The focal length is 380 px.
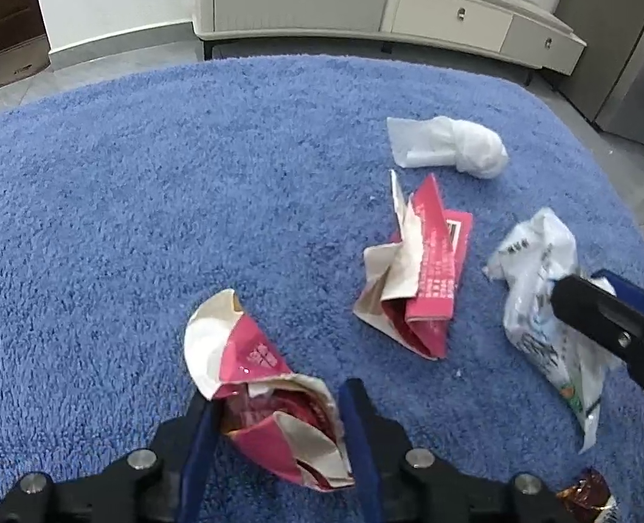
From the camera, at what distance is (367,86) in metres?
0.252

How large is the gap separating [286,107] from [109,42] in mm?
1423

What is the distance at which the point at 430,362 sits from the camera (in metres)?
0.145

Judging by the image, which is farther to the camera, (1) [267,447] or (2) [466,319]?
(2) [466,319]

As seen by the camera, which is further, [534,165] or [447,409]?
[534,165]

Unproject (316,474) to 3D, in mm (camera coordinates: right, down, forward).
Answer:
(0, 62, 97)

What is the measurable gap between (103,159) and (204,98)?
7.8 centimetres

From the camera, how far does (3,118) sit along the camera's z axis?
0.647 feet

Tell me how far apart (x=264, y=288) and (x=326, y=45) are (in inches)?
58.49

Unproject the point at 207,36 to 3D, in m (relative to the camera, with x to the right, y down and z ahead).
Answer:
(-0.349, -0.744, 1.016)

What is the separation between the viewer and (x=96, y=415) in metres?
0.111

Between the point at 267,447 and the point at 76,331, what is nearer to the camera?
the point at 267,447

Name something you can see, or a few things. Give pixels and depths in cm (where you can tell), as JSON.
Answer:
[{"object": "blue rug", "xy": [74, 246], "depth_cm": 14.8}, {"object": "brown foil wrapper", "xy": [590, 506]}, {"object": "white TV cabinet", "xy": [377, 3], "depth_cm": 107.9}]

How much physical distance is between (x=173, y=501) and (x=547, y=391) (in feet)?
0.531

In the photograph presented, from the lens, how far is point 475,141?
0.188 meters

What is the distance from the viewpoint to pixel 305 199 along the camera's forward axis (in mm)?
181

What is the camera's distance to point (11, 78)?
1.052m

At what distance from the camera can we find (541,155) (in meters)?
0.251
